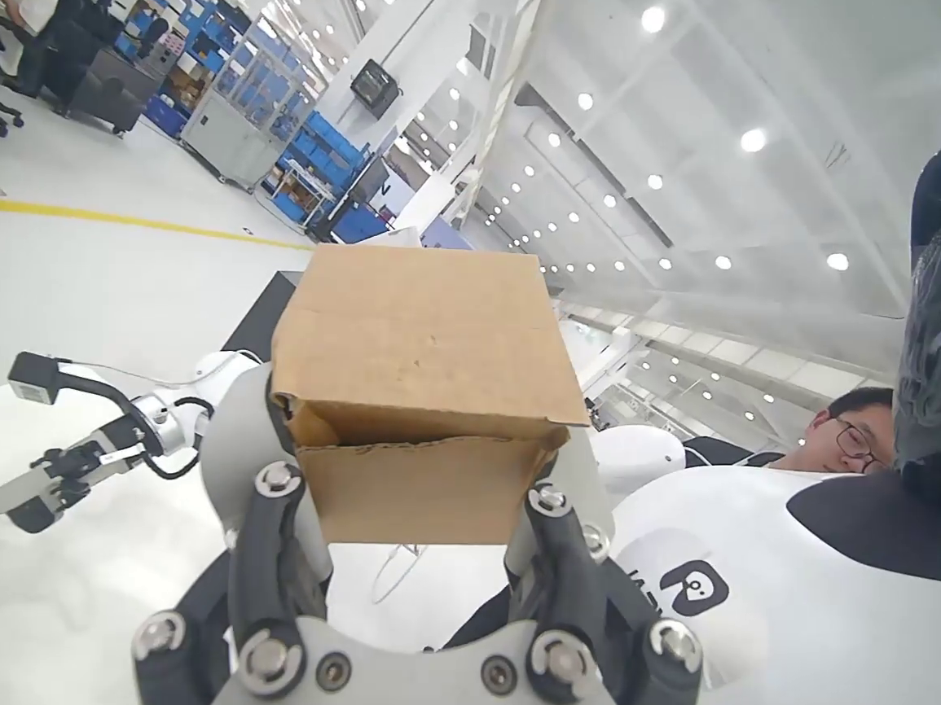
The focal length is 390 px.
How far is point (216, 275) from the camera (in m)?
3.084
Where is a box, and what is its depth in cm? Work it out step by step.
Location: (426, 386)
Endpoints: (273, 394), (581, 394)
Size in pixels = 581 - 273 = 308 px
Physical size ~ 7.9 cm
Distance from the camera = focal length * physical size / size in pixels = 390 * 7.9 / 308 = 10.0 cm
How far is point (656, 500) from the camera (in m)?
0.309
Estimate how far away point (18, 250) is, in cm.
169.7
